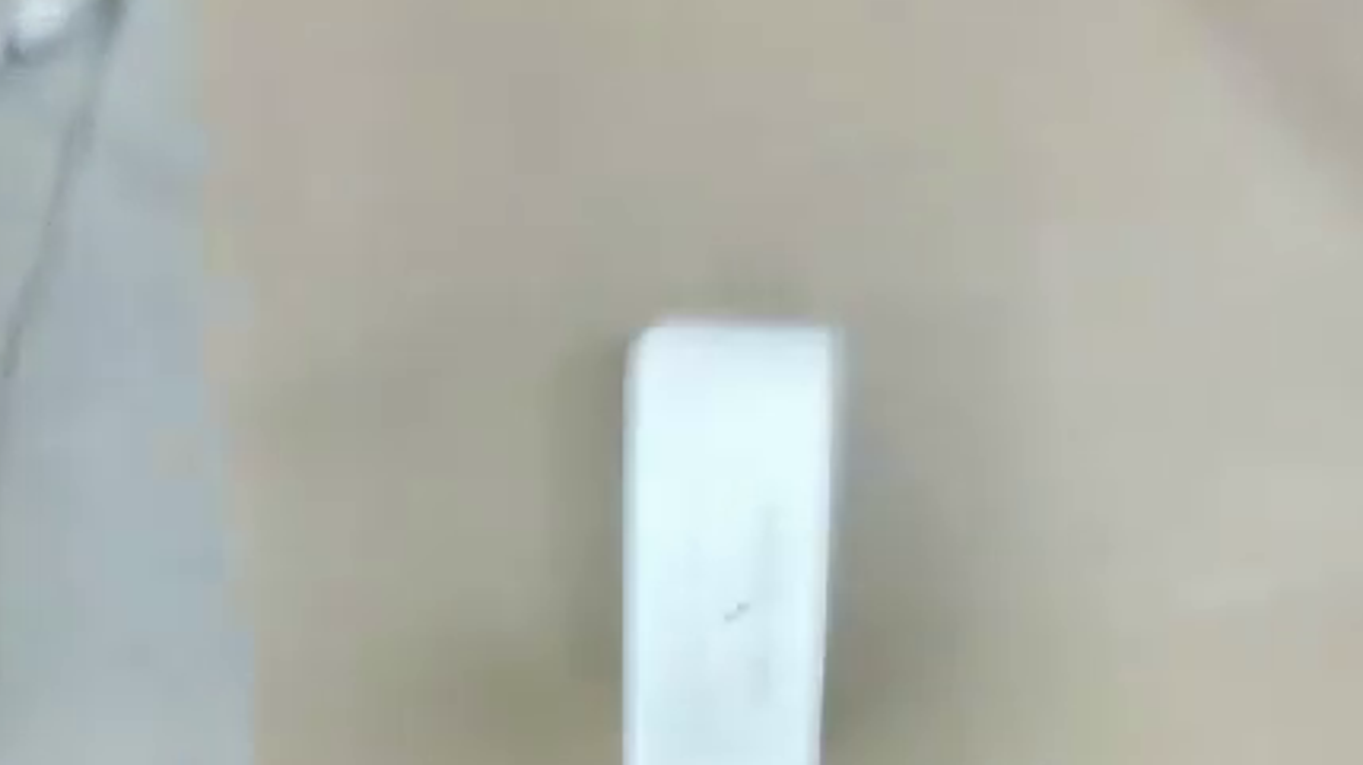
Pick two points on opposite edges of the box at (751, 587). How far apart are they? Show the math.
True size ≈ 5.0 cm
Edges: (622, 583), (829, 591)
Apparent size = √((829 − 622)² + (591 − 583)²) = 207 px
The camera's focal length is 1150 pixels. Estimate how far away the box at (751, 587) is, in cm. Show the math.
Distance = focal length × true size / apparent size = 1150 × 5.0 / 207 = 27.8 cm
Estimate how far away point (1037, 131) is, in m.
0.305
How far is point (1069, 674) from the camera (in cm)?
32.8
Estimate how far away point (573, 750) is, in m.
0.368
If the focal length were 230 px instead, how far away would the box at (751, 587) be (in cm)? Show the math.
Distance = focal length × true size / apparent size = 230 × 5.0 / 207 = 5.6 cm
